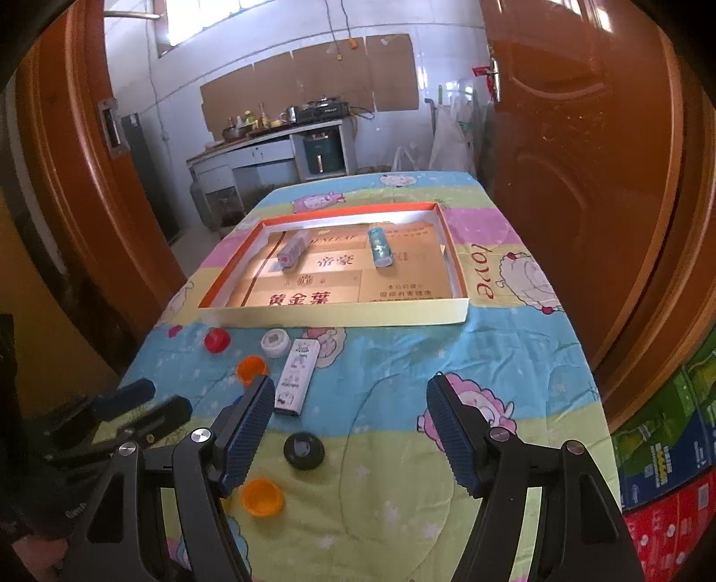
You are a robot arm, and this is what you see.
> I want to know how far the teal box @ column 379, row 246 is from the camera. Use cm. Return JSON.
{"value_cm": 34.5}
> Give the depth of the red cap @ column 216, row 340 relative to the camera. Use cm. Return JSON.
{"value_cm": 27.9}
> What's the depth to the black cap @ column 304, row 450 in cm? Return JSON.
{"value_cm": 17.9}
